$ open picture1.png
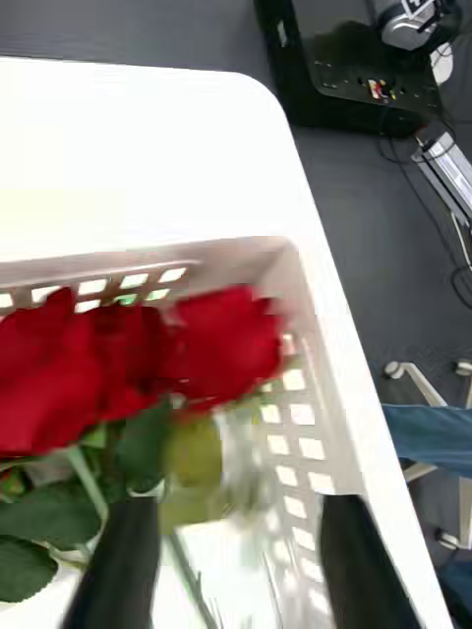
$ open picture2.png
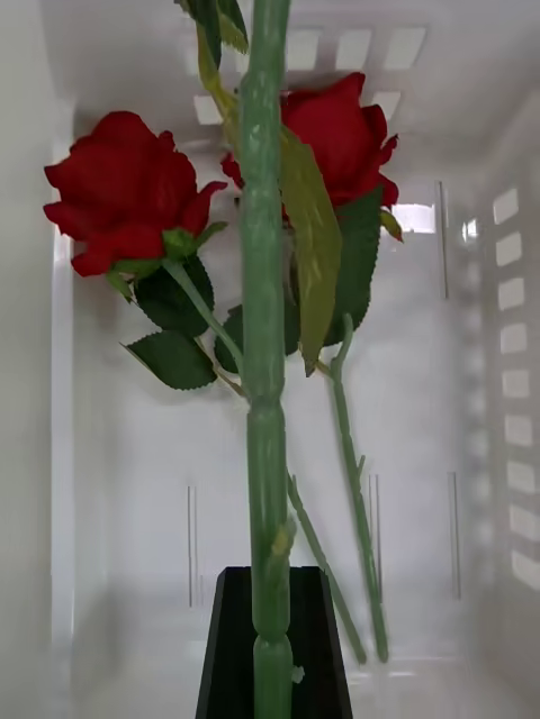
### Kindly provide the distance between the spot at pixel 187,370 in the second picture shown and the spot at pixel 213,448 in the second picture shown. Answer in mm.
51 mm.

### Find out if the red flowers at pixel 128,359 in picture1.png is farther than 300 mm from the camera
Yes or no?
No.

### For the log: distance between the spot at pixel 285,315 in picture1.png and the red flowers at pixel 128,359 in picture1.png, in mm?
112 mm.

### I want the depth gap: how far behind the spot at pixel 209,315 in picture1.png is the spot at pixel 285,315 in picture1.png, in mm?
57 mm.

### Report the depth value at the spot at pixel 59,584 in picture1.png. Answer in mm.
244 mm.

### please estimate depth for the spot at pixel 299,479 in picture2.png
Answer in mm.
264 mm.

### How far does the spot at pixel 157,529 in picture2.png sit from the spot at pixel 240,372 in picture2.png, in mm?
105 mm.

